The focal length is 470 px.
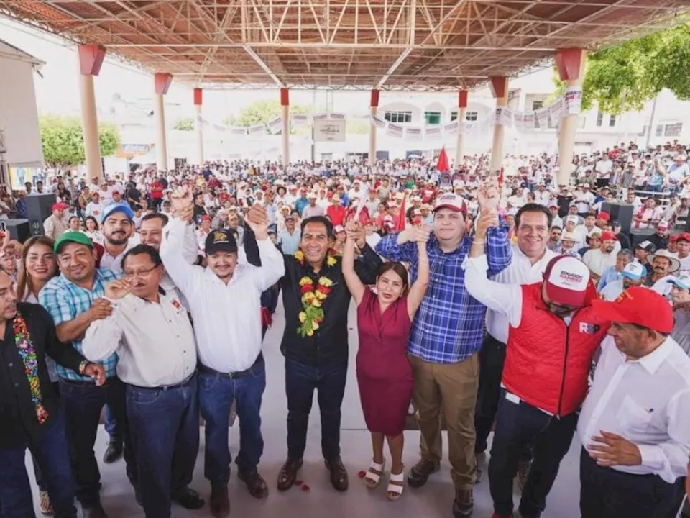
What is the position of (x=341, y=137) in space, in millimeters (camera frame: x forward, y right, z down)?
(23230, -178, -5934)

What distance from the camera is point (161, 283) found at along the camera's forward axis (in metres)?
2.73

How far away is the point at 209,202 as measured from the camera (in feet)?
39.3

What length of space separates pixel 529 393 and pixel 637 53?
20.7 meters

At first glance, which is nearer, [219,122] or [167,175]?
[167,175]

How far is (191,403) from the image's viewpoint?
8.74 ft

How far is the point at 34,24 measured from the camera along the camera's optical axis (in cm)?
1324

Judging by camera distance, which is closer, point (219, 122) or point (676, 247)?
point (676, 247)

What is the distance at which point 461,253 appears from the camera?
2.74 metres

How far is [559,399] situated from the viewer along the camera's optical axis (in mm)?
2354

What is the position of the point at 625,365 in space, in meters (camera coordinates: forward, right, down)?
(1.95, 1.17, 0.44)

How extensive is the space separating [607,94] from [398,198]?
48.7 ft

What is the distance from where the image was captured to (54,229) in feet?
24.5

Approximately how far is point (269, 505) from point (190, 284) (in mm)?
1425

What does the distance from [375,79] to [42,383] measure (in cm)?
2509

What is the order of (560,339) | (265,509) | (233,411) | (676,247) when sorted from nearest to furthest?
(560,339) → (265,509) → (233,411) → (676,247)

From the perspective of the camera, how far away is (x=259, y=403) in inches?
111

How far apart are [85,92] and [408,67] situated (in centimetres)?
1400

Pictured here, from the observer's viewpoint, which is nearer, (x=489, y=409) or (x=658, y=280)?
(x=489, y=409)

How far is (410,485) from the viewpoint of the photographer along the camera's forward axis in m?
3.04

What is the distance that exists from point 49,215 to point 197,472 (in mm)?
7425

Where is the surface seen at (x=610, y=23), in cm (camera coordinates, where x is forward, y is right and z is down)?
(1239, 704, -623)

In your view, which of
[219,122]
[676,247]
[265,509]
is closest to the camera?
[265,509]
